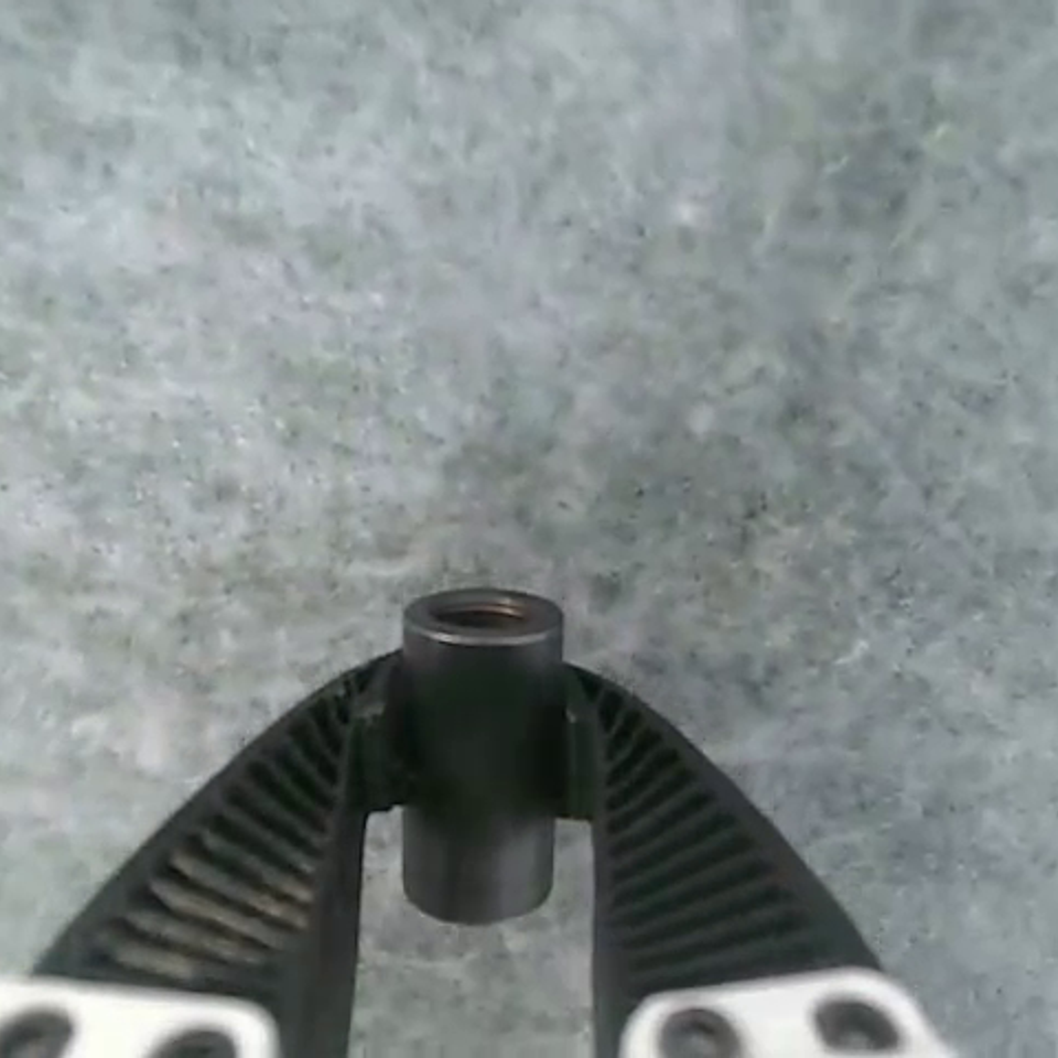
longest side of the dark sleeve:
4 cm
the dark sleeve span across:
2 cm
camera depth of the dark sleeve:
11 cm
